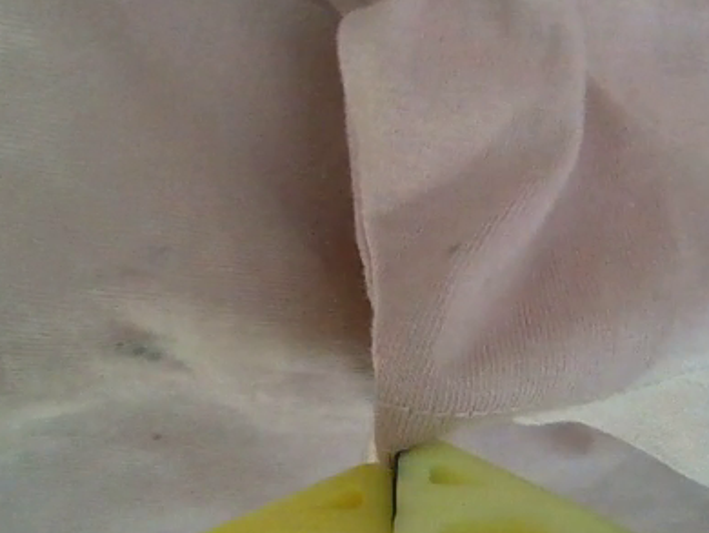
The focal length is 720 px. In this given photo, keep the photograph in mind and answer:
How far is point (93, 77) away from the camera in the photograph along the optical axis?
0.347 feet

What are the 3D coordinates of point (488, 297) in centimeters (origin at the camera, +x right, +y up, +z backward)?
(1.9, -0.4, -10.2)

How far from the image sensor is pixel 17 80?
0.334ft

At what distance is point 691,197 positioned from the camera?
0.422ft

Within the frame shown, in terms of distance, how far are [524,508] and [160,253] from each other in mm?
71

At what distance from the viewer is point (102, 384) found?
124 millimetres

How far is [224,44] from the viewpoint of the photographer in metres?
0.111

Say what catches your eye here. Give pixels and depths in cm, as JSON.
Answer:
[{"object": "salmon-pink t-shirt", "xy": [631, 142], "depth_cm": 12.5}]

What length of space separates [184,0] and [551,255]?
6.8cm

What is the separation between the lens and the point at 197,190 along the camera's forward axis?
0.118m

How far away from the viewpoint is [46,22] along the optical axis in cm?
10.1

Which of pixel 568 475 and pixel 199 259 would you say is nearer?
pixel 199 259

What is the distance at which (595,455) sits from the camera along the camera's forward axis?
0.575 ft

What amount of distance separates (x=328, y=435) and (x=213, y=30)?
76mm

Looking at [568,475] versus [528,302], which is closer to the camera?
[528,302]

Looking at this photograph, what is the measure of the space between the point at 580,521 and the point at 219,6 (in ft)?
0.286

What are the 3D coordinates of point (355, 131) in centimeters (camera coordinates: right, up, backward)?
(0.0, 1.9, -9.9)

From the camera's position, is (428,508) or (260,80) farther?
(260,80)
